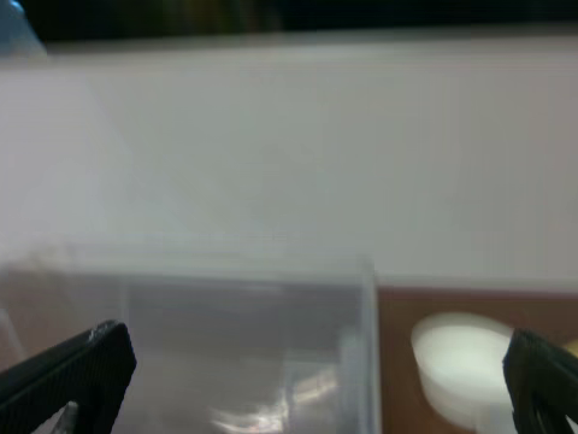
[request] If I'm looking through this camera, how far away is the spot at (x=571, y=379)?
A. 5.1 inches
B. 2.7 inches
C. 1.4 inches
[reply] B. 2.7 inches
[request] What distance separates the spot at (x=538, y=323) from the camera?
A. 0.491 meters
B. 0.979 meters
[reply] A. 0.491 meters
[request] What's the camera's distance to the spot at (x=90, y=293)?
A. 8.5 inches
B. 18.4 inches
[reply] B. 18.4 inches
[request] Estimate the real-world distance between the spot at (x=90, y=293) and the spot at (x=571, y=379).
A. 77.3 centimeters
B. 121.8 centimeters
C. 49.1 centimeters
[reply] C. 49.1 centimeters
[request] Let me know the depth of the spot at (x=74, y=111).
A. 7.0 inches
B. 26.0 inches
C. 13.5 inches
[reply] B. 26.0 inches
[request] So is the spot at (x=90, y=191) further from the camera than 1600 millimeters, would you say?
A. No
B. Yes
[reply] A. No
